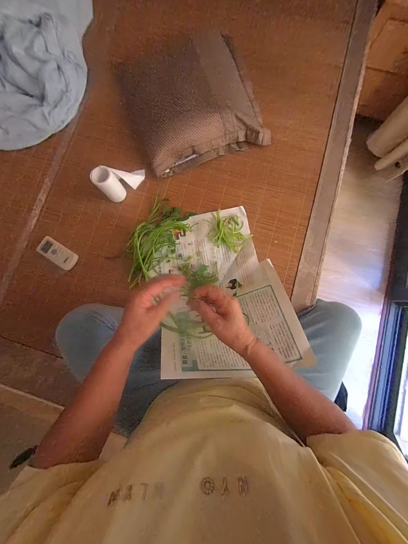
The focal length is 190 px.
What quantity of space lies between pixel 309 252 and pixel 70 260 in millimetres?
727

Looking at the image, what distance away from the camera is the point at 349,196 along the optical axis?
3.646 ft

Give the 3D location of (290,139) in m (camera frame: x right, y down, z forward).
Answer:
(0.286, -0.437, 0.630)

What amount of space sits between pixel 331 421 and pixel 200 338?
0.280m

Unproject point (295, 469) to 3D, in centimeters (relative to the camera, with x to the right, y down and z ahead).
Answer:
(9.4, 20.3, 19.7)

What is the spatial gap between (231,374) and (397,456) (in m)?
0.238

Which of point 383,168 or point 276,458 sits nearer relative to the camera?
point 276,458

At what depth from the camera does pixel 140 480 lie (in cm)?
20.2

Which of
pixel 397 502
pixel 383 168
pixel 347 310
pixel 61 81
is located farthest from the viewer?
pixel 383 168

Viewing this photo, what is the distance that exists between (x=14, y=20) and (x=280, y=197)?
1.076m

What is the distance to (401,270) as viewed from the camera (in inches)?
40.55

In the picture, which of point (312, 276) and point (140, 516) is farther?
point (312, 276)

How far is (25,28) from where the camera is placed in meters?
0.662

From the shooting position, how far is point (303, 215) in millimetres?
582

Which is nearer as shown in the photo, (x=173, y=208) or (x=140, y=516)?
(x=140, y=516)

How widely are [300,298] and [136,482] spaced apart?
50.0 centimetres

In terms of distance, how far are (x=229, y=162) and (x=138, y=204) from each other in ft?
1.082

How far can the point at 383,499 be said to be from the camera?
0.177 meters

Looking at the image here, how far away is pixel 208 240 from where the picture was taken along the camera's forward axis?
587 millimetres

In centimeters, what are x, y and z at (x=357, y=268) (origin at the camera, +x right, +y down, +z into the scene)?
(84.5, -2.0, 105.6)

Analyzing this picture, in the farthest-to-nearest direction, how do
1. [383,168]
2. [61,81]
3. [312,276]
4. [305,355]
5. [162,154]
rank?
1. [383,168]
2. [61,81]
3. [162,154]
4. [312,276]
5. [305,355]

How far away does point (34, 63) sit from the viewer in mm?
657

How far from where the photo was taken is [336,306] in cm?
48.0
